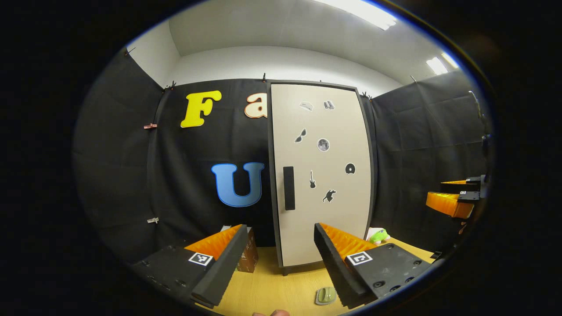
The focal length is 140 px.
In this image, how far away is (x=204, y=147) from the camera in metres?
0.808

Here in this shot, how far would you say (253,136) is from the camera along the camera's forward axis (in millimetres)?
894

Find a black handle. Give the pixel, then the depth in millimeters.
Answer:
(289, 187), 426 millimeters

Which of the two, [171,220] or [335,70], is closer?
[171,220]

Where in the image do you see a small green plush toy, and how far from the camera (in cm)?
(376, 236), 53.0 cm

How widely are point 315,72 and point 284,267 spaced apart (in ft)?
5.161

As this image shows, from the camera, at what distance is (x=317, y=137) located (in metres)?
0.475

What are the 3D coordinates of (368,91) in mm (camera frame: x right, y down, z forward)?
(961, -850, 1142)

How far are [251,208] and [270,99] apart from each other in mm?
723

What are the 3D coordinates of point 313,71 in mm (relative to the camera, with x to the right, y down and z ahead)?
(307, -927, 1020)

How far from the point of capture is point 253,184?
859 millimetres

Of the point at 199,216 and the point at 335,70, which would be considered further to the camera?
the point at 335,70

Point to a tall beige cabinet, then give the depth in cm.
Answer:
[322, 176], 46.3 cm

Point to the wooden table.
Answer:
(271, 289)

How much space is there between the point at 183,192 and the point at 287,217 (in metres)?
0.700

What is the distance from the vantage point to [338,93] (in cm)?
50.0

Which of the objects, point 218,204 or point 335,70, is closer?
point 218,204

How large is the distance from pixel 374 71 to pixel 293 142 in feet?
6.753

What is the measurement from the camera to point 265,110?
0.922 m

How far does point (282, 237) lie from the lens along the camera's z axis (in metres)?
0.434

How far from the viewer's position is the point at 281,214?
0.439 meters
